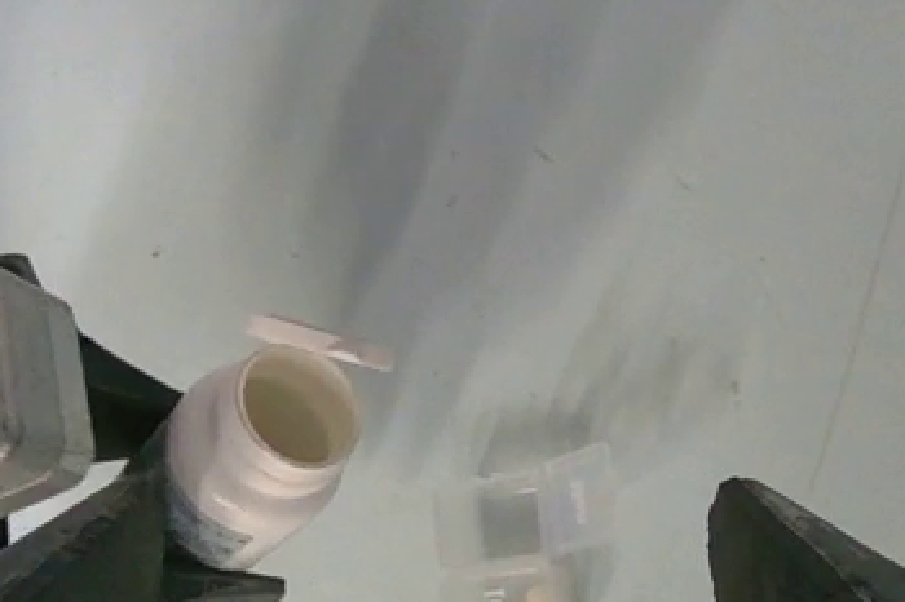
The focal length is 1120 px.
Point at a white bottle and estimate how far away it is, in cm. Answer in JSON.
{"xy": [265, 422], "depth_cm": 28.6}
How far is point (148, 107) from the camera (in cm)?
49.7
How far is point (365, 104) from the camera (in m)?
0.434
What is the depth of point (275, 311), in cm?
44.1
